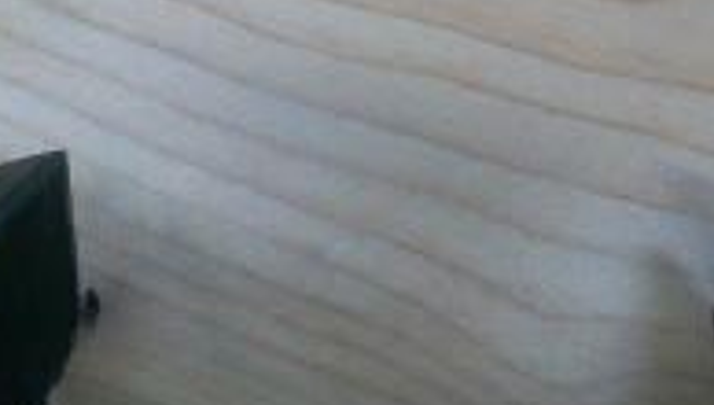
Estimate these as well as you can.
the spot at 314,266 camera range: 4 in
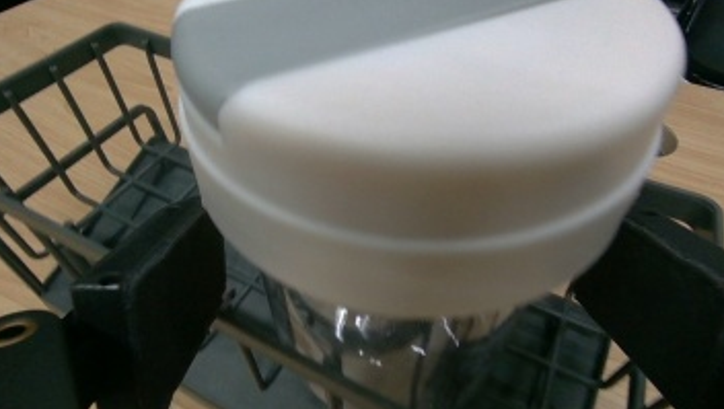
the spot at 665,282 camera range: 3 in
